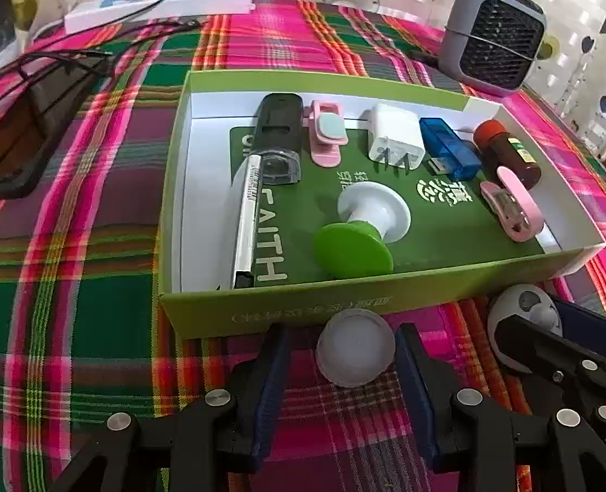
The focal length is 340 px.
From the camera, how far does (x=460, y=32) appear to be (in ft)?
0.870

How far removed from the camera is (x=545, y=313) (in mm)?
125

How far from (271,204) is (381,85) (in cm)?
11.4

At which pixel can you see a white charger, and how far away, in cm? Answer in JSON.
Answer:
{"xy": [392, 137], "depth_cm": 18.3}

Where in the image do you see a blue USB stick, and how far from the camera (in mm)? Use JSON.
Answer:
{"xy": [447, 142], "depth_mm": 201}

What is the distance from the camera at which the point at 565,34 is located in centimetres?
44.5

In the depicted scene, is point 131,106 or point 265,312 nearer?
point 265,312

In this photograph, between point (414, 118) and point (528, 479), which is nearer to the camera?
point (528, 479)

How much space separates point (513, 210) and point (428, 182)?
2.19 inches

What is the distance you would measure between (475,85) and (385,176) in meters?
0.228

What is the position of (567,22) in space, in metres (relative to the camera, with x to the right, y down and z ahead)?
(0.531, -0.473, 0.420)

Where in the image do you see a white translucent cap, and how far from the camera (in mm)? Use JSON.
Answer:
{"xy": [355, 356], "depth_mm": 113}

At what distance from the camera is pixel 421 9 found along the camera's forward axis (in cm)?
45.3

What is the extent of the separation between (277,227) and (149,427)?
105 mm

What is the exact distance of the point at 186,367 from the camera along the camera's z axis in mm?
115

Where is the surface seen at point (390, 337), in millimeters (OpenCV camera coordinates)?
(31, 34, 117)

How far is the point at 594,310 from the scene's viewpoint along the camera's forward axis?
6.25 inches

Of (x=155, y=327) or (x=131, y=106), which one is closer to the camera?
(x=155, y=327)

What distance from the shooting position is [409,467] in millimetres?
102

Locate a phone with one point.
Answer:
[22,137]

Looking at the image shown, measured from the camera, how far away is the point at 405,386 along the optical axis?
9.4 cm

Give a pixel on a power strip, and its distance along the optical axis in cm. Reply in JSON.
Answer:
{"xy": [159, 8], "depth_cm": 31.2}
